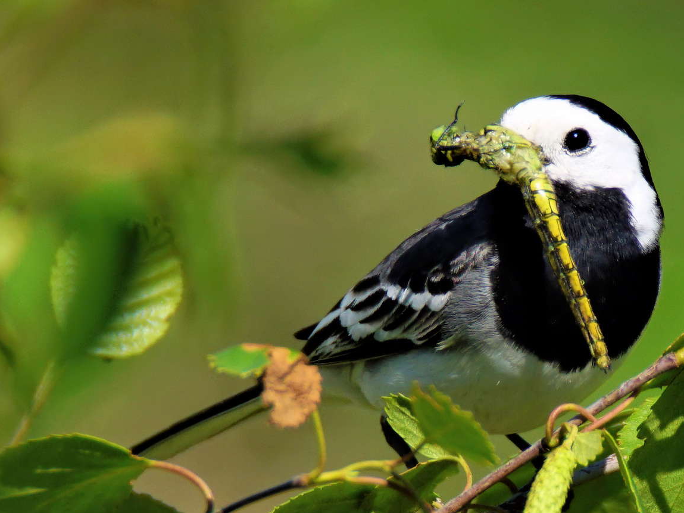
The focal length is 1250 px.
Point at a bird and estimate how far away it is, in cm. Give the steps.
Location: (490, 292)
Endpoints: (136, 453), (654, 187)
Size in pixels = sqrt((654 - 136)**2 + (453 - 187)**2) = 582 px
Real size ~ 12.5 cm
Distance from the camera = focal length * real size / size in pixels = 1250 * 12.5 / 582 = 26.8 cm
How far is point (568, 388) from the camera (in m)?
0.265
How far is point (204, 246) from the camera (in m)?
0.219
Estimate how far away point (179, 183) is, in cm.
21.9
